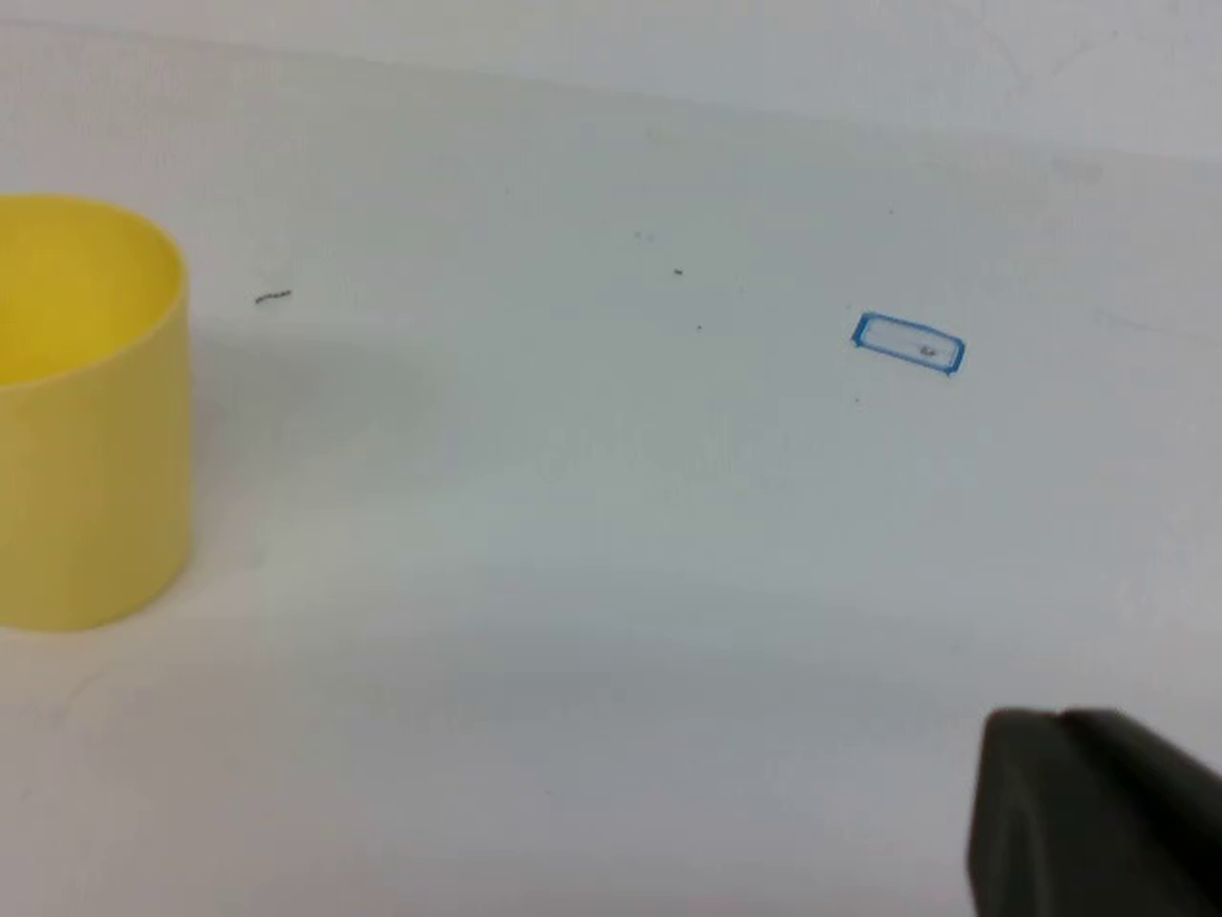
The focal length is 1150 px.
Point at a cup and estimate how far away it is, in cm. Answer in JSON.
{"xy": [84, 411], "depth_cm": 25.0}
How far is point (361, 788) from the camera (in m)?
0.265
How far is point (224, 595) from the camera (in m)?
0.300
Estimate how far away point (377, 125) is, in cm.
48.6
